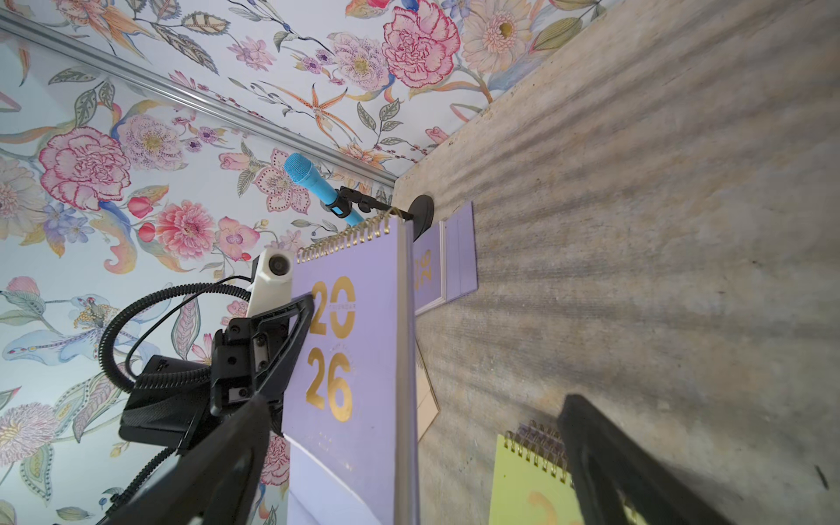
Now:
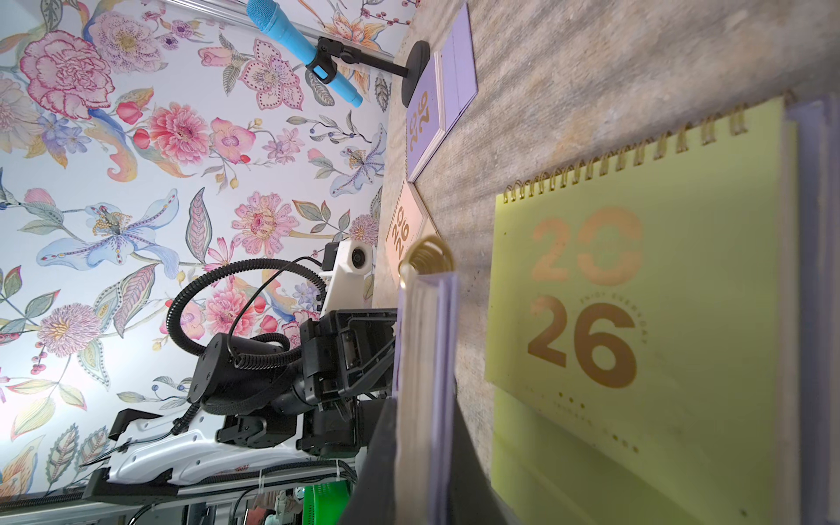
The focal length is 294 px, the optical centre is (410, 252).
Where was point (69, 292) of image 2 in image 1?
[30, 389]
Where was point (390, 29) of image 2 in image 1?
[396, 160]
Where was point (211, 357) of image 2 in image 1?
moved
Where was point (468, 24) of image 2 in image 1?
[472, 223]
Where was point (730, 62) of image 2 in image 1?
[662, 433]
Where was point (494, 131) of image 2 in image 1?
[491, 337]
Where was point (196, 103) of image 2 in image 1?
[207, 202]
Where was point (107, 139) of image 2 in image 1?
[111, 231]
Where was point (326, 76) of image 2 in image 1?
[341, 213]
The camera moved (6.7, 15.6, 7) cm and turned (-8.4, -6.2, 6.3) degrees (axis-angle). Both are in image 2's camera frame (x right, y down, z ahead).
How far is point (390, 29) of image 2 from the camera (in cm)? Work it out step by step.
In image 1: (396, 160)
Lens distortion: small, but non-square pixels can throw off triangulation
Depth by eye ≈ 74.6 cm
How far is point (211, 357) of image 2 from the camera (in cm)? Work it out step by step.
In image 1: it moved, so can't triangulate
Depth by eye ≈ 27.3 cm
